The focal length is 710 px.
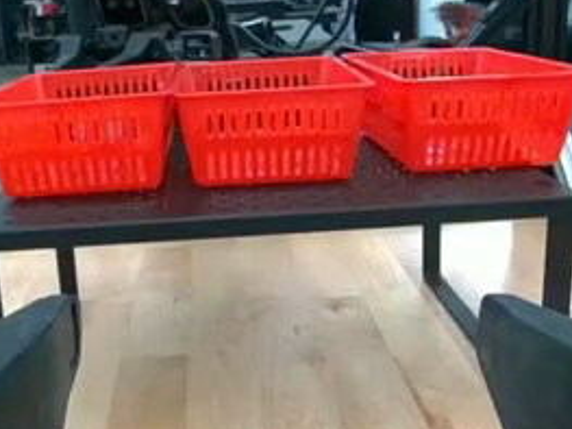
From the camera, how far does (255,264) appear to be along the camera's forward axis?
640mm

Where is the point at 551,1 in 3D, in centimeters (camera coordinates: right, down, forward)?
(26.6, -21.6, 73.4)

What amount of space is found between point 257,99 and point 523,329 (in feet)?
0.961

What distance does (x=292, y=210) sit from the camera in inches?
14.49

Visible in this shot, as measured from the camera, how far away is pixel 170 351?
0.494m

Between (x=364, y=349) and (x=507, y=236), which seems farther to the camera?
(x=507, y=236)

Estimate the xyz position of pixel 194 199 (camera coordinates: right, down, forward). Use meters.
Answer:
(-0.051, -0.008, 0.384)

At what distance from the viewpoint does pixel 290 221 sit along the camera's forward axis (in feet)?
1.195

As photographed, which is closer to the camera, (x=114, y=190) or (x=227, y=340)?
(x=114, y=190)

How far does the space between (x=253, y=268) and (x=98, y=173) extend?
0.872 ft

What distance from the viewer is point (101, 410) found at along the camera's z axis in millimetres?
428

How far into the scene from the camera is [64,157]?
37.7 centimetres

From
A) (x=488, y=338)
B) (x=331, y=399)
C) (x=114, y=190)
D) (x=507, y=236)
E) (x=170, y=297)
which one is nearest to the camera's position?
(x=488, y=338)

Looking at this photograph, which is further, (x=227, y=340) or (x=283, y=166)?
(x=227, y=340)

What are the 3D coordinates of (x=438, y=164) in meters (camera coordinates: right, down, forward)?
(0.087, -0.029, 0.421)

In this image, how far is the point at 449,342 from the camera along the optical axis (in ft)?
1.654

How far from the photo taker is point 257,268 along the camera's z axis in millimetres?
629

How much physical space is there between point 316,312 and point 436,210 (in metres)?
0.198

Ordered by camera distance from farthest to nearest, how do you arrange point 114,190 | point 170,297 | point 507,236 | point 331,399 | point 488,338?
point 507,236 → point 170,297 → point 331,399 → point 114,190 → point 488,338

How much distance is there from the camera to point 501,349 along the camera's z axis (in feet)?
0.343

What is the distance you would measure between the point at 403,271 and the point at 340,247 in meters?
0.078

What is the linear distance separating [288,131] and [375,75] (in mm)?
87

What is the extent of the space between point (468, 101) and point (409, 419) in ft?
0.606
